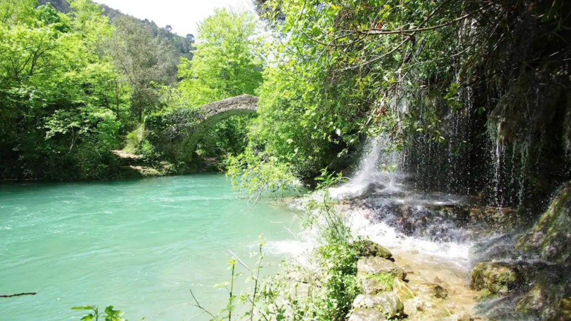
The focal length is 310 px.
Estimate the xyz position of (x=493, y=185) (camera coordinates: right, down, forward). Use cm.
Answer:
(444, 54, 669)

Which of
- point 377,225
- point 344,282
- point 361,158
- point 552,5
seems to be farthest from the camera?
point 361,158

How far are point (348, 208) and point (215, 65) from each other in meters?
17.1

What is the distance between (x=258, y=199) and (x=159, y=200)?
3338mm

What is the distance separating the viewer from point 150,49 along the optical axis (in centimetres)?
2097

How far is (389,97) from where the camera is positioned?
161 inches

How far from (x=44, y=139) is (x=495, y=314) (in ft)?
51.6

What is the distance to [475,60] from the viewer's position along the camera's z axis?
13.1 ft

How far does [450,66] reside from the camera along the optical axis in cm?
446

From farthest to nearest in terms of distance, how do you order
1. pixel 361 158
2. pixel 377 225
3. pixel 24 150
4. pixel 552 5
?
pixel 24 150 → pixel 361 158 → pixel 377 225 → pixel 552 5

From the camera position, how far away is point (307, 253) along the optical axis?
4.71 metres

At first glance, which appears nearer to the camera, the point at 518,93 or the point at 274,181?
the point at 518,93

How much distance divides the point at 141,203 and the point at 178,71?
1669 centimetres

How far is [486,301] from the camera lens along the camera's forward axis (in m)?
3.27

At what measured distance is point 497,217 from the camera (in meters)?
5.54

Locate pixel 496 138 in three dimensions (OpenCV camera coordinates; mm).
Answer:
(3659, -388, 5414)

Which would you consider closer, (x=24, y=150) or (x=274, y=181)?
(x=274, y=181)

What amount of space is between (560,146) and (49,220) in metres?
10.8

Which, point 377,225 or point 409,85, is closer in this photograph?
point 409,85

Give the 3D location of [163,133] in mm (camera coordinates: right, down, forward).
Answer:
(-6383, -1432, 16328)

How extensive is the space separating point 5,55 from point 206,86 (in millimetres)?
11044

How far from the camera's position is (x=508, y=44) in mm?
4383

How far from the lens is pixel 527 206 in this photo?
5.64m
